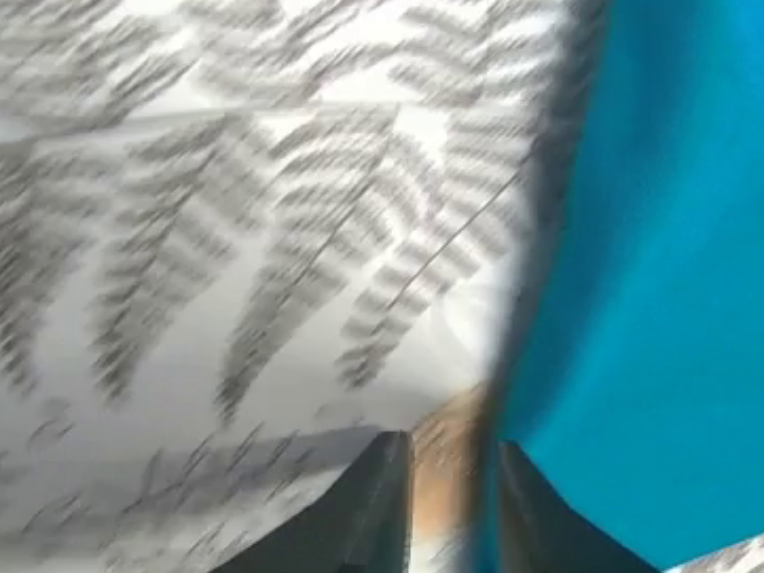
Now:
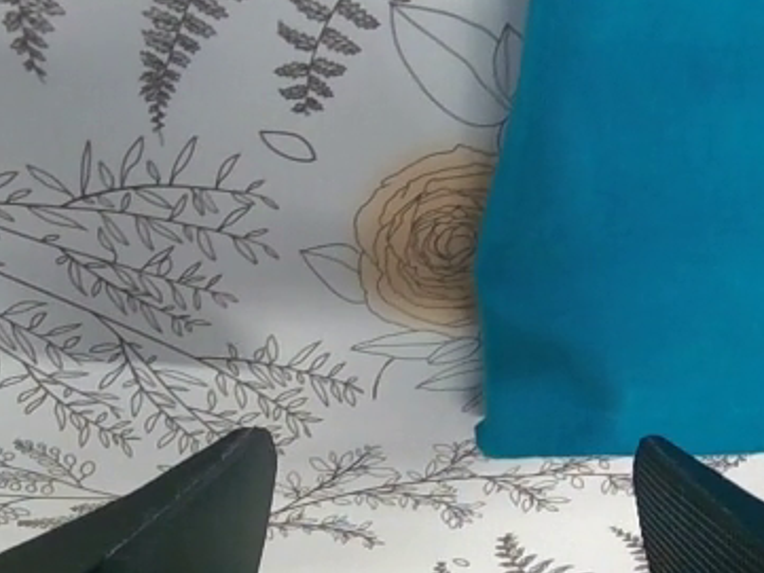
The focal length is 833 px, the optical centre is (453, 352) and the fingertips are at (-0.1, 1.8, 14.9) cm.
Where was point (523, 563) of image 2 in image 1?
out of view
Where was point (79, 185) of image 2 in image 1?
[142, 489]
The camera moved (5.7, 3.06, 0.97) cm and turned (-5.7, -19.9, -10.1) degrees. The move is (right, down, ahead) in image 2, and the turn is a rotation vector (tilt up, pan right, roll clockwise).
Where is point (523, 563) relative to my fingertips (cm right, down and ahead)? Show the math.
In image 1: out of view, so can't triangulate
Depth ≈ 22.3 cm
Right of the camera = (x − centre x) × depth ÷ focal length = (523 − 453) × 22.3 ÷ 833 = 1.9 cm
Down from the camera = (y − centre y) × depth ÷ focal length = (563 − 352) × 22.3 ÷ 833 = 5.6 cm
Offset = (right, down, depth) − fingertips = (1.9, 5.6, 22.3) − (-0.1, 1.8, 14.9) = (2.0, 3.8, 7.4) cm
If I closed now, would that point be between the fingertips? no
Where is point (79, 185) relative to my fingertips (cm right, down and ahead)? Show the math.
In image 1: (142, 489)
Lens distortion: small
With the camera's turn undone = (142, 489) rotated by (5.7, 19.9, 10.1) degrees = (434, 371)
Shift in x = 434 − 79 = 355 px
Pixels from centre = 434 − 453 = -19 px
Depth = (focal length × move right − pixels from centre × move ahead) ÷ shift = (833 × 5.7 − (-19) × 0.97) ÷ 355 = (4748.1 − (-18.43)) ÷ 355 = 4766.53 ÷ 355 = 13.4 cm
Right of the camera = (x − centre x) × depth ÷ focal length = (79 − 453) × 13.4 ÷ 833 = -6.0 cm
Down from the camera = (y − centre y) × depth ÷ focal length = (185 − 352) × 13.4 ÷ 833 = -2.7 cm
Offset = (right, down, depth) − fingertips = (-6.0, -2.7, 13.4) − (-0.1, 1.8, 14.9) = (-5.9, -4.5, -1.5) cm
If I closed now, would that point be between the fingertips? no
